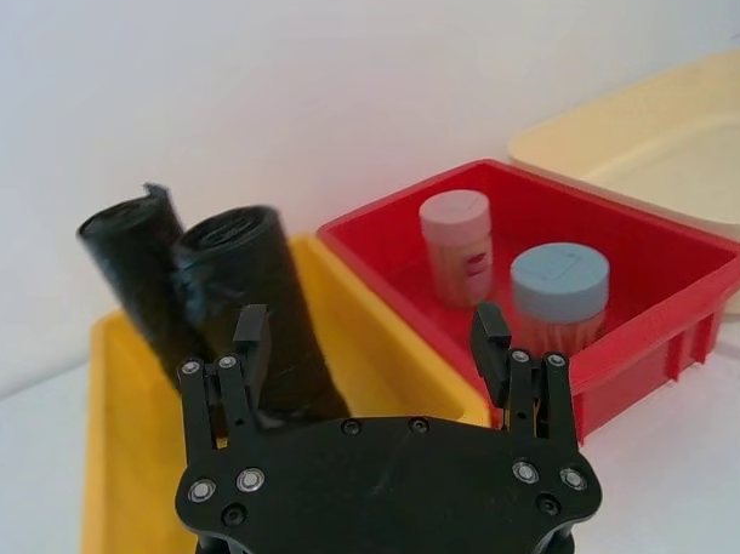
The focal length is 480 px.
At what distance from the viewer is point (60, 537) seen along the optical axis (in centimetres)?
32.0

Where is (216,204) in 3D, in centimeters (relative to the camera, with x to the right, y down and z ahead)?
(-14.2, -6.7, 44.0)

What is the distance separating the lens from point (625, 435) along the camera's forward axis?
28.8 cm

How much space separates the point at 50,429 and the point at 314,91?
0.380 metres

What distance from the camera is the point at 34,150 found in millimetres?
362

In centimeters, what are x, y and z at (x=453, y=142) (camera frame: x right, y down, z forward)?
(8.8, -14.4, 51.0)

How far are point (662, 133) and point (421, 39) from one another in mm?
342

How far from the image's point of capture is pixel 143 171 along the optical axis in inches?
15.88

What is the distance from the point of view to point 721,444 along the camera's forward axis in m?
0.277

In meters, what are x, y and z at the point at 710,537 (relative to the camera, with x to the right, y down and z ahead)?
(0.168, 0.129, 0.236)

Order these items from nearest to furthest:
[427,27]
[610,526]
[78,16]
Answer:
[610,526] → [78,16] → [427,27]

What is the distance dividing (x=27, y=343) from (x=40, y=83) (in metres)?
0.237

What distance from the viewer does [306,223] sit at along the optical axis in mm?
492

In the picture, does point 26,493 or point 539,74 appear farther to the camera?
point 539,74

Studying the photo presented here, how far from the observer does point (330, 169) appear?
474 mm

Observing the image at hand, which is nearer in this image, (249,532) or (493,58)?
(249,532)

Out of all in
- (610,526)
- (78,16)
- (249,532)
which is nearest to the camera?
(249,532)

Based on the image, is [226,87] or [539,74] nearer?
[226,87]

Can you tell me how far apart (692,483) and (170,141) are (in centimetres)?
43.5

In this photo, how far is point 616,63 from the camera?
1.905ft

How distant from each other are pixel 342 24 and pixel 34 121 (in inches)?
10.05

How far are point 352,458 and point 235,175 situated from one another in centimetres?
36.4

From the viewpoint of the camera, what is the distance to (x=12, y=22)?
1.054ft
